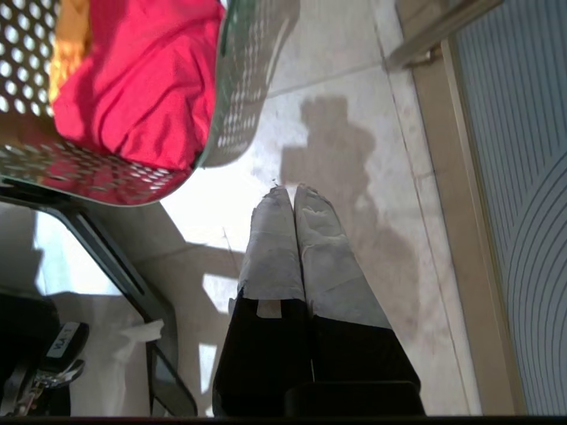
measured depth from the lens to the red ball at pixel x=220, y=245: Not in view
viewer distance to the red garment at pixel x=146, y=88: 486 mm
